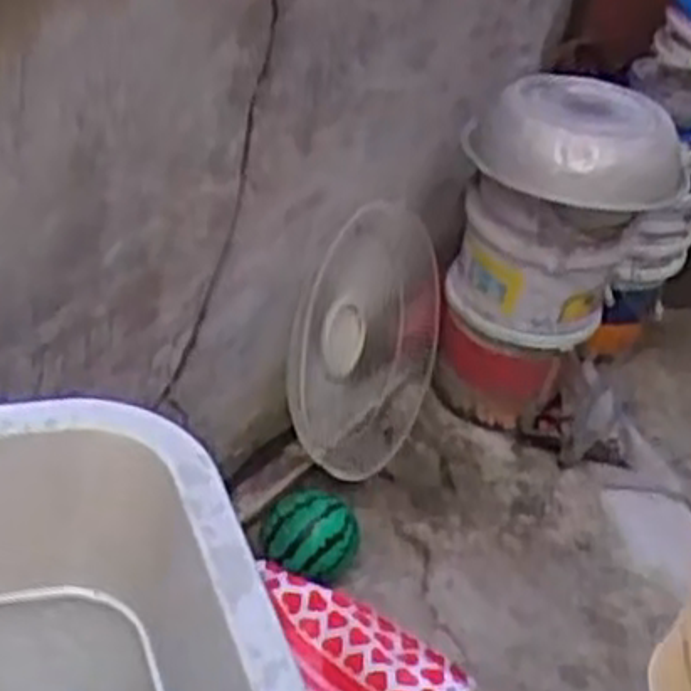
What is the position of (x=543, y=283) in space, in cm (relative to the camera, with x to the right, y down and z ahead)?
(35.0, -10.8, 222.0)

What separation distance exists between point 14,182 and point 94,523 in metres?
0.548

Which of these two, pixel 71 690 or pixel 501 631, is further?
pixel 501 631

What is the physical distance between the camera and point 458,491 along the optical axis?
2.250 m

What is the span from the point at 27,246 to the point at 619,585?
1.166 meters

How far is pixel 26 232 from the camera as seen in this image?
130.8 centimetres

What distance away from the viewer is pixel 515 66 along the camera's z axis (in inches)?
109.81

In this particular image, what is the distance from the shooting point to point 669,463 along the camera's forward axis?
2.275 metres

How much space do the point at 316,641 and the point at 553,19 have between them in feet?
5.029

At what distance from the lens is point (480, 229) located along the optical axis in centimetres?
226.3

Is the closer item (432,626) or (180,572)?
(180,572)

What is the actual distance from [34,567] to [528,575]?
1.331m

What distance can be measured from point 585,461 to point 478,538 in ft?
1.092

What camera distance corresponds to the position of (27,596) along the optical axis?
837 mm

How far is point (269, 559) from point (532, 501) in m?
0.616

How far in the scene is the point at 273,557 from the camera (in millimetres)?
1808

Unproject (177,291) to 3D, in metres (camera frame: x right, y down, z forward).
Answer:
(-0.234, -0.075, 1.686)

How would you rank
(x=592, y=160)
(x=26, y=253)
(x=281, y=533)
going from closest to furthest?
(x=26, y=253) → (x=281, y=533) → (x=592, y=160)

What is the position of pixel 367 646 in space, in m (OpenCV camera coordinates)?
(0.030, 0.416, 1.671)

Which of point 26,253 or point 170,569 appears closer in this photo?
point 170,569

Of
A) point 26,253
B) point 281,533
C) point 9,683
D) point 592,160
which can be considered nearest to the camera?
point 9,683

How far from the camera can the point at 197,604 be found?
0.848 meters

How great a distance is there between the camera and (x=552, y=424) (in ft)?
7.643
